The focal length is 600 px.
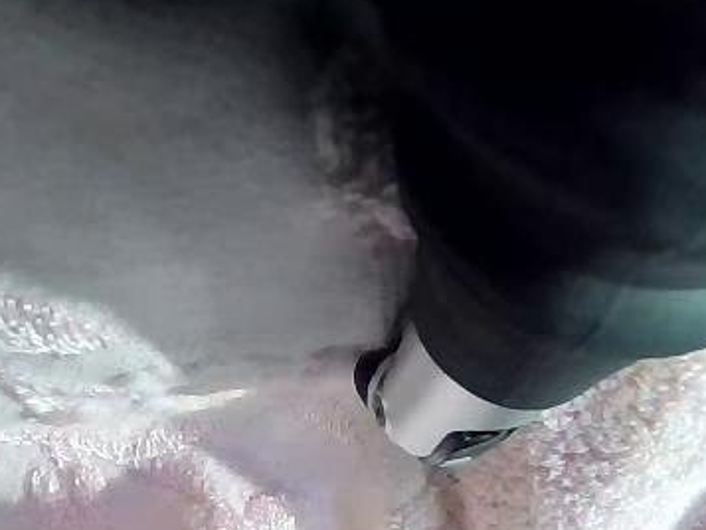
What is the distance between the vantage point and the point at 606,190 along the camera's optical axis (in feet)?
0.19

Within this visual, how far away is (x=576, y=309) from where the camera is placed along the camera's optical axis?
2.65 inches

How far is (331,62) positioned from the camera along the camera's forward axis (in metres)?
0.10

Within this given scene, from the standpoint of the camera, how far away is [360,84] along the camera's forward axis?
9.3cm

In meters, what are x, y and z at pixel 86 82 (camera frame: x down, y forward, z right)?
(-0.028, 0.102, -0.041)

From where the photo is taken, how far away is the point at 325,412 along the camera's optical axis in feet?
0.33

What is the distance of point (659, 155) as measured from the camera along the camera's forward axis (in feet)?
0.18

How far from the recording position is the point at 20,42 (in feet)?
0.34

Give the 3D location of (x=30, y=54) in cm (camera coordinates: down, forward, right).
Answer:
(-3.2, 10.3, -4.9)

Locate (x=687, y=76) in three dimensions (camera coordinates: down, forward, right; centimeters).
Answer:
(-1.7, 5.3, 3.0)

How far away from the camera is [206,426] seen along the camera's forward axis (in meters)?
0.10

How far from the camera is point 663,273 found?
0.204ft
